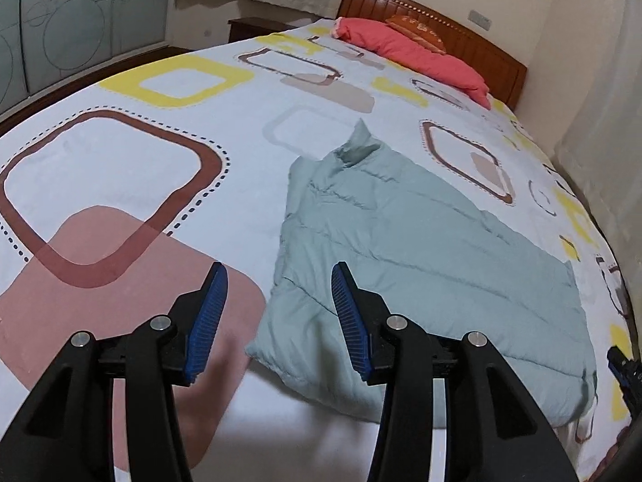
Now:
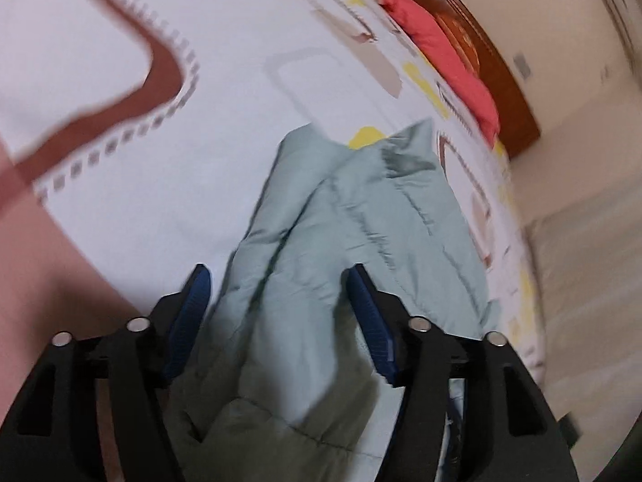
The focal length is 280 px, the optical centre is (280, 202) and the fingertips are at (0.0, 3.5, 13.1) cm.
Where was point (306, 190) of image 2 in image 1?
[302, 189]
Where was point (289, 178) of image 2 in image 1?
[296, 186]
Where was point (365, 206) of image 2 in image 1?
[334, 187]
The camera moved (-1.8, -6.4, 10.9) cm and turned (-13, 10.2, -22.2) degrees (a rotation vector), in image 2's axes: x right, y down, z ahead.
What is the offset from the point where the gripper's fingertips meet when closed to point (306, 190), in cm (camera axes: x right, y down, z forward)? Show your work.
Same point in image 1: (302, 189)
Lens distortion: small
With the camera's turn undone = (302, 189) rotated by (13, -10.2, 22.2) degrees = (269, 125)
Disparity in y = 125 − 190 = -65 px
Pixels from centre = 125 − 202 = -77 px
Depth = (focal length × move down − pixels from centre × move ahead) / disparity = (280 × (-6.4) − (-77) × 10.9) / (-65) = (-1792 − (-839.3)) / (-65) = -952.7 / (-65) = 14.7 cm
Right of the camera = (x − centre x) × depth / focal length = (306 − 280) × 14.7 / 280 = 1.4 cm
Down from the camera = (y − centre y) × depth / focal length = (190 − 202) × 14.7 / 280 = -0.6 cm
Offset = (right, down, depth) − fingertips = (1.4, -0.6, 14.7) − (0.0, 3.5, 13.1) = (1.4, -4.1, 1.6) cm
Is that point where the fingertips would close? no
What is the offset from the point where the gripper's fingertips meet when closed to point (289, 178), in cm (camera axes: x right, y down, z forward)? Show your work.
Same point in image 1: (296, 186)
Lens distortion: small
With the camera's turn undone = (296, 186) rotated by (13, -10.2, 22.2) degrees = (264, 119)
Disparity in y = 119 − 178 = -59 px
Pixels from centre = 119 − 202 = -83 px
Depth = (focal length × move down − pixels from centre × move ahead) / disparity = (280 × (-6.4) − (-83) × 10.9) / (-59) = (-1792 − (-904.7)) / (-59) = -887.3 / (-59) = 15.0 cm
Right of the camera = (x − centre x) × depth / focal length = (289 − 280) × 15.0 / 280 = 0.5 cm
Down from the camera = (y − centre y) × depth / focal length = (178 − 202) × 15.0 / 280 = -1.3 cm
Offset = (right, down, depth) − fingertips = (0.5, -1.3, 15.0) − (0.0, 3.5, 13.1) = (0.5, -4.8, 1.9) cm
Is that point where the fingertips would close? no
